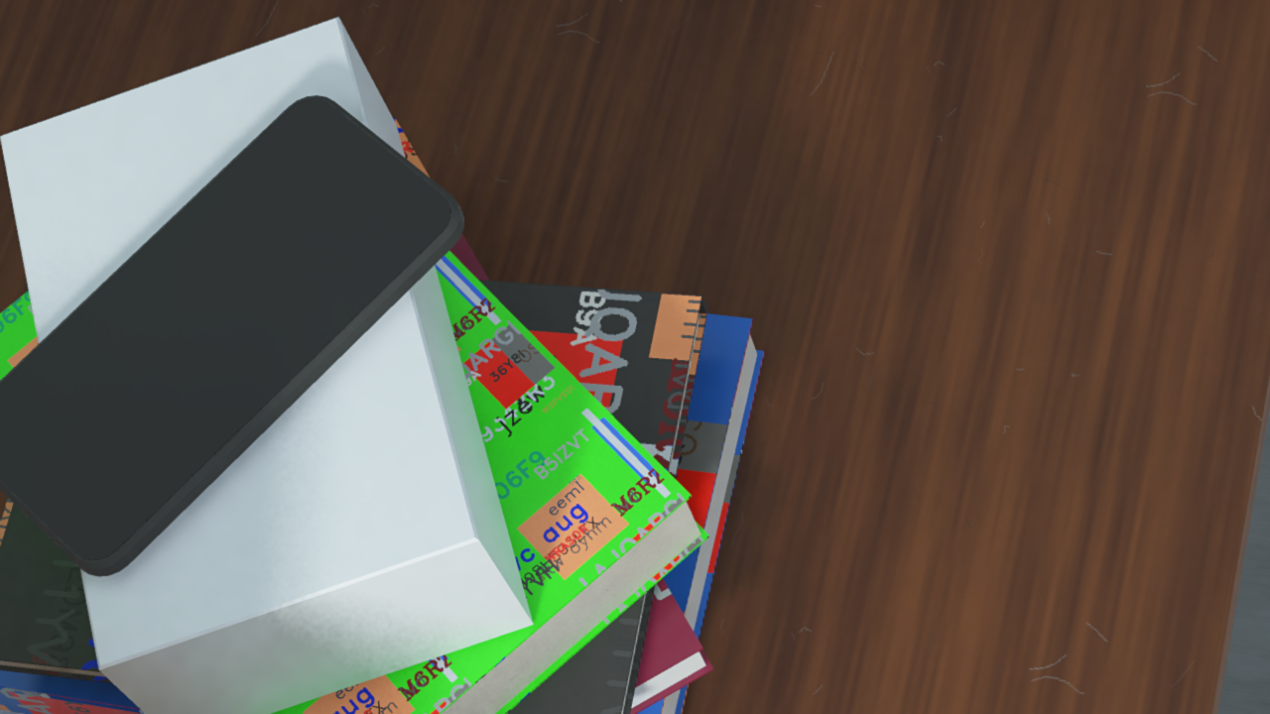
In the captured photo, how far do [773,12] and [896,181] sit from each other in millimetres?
84

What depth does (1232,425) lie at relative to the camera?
0.864 m

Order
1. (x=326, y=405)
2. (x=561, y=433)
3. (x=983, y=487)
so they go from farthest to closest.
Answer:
(x=983, y=487), (x=561, y=433), (x=326, y=405)

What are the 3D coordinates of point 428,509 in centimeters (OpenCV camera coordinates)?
(-5.5, 4.1, 73.8)

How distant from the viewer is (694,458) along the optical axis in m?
0.867

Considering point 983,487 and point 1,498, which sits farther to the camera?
point 1,498

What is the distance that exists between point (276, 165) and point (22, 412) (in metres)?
0.100

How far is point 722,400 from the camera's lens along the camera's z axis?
874 millimetres

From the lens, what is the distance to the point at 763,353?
0.905 metres

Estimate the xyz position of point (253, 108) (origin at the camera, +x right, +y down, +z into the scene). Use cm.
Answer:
(-11.2, -7.3, 81.0)

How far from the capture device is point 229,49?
101.1cm

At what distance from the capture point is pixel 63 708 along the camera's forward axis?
2.901 feet

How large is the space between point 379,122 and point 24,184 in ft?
0.350

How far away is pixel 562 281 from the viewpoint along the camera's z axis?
937 millimetres

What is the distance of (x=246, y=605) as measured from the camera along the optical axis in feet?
2.416

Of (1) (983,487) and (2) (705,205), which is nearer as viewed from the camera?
(1) (983,487)

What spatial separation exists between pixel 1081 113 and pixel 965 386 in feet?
0.353

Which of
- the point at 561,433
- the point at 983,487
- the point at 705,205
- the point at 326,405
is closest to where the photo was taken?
the point at 326,405

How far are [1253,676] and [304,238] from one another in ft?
3.006

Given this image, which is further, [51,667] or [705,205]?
[705,205]

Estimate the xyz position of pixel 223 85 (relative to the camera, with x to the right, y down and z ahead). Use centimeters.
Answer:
(-12.2, -8.0, 81.6)

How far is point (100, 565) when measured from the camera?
0.743 meters

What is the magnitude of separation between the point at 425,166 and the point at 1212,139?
27.2 cm
